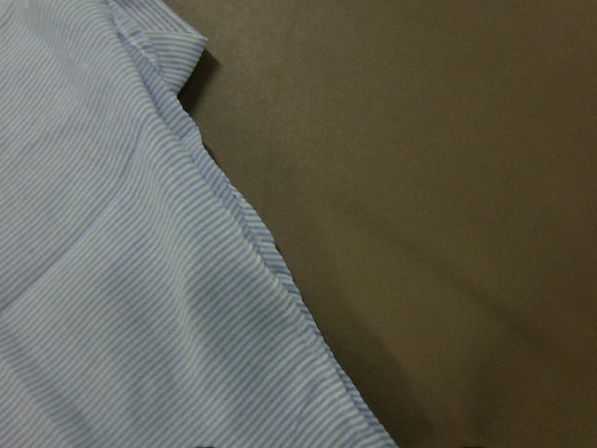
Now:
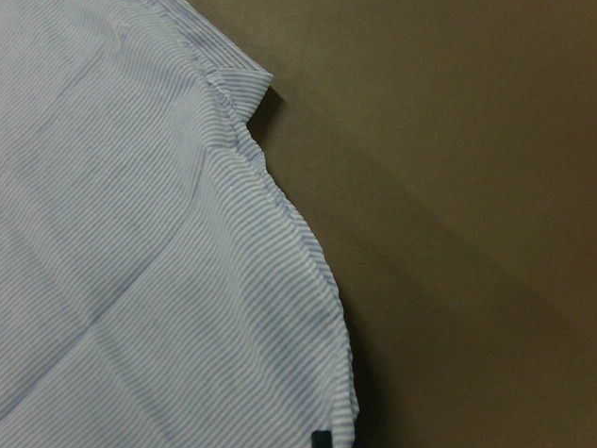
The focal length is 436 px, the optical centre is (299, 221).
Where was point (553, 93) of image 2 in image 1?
[573, 83]
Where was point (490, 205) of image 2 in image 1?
[501, 214]
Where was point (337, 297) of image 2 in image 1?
[313, 327]
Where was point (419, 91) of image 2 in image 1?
[416, 80]
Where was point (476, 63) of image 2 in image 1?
[483, 48]
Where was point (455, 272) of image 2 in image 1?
[459, 295]
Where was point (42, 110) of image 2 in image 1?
out of view
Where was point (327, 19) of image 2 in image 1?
out of view
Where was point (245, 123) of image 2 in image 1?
moved
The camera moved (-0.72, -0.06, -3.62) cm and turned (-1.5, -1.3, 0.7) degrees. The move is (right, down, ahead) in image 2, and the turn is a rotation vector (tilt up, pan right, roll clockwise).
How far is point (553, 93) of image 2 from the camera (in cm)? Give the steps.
Match in image 1: (573, 83)
Lens distortion: small
Corrected for the turn = (573, 83) rotated by (1.5, 1.3, -0.7) degrees = (588, 65)
Shift in x = 588 - 553 = 35 px
Pixels from centre = 588 - 299 = 289 px
Depth = (focal length × move right - pixels from centre × move ahead) / shift = (436 × (-0.72) - 289 × (-3.62)) / 35 = (-313.92 - (-1046.18)) / 35 = 732.26 / 35 = 20.9 cm
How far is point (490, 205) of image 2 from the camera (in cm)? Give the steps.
Match in image 1: (501, 214)
Lens distortion: small
Corrected for the turn = (501, 214) rotated by (1.5, 1.3, -0.7) degrees = (513, 200)
Shift in x = 513 - 490 = 23 px
Pixels from centre = 513 - 299 = 214 px
Depth = (focal length × move right - pixels from centre × move ahead) / shift = (436 × (-0.72) - 214 × (-3.62)) / 23 = (-313.92 - (-774.68)) / 23 = 460.76 / 23 = 20.0 cm
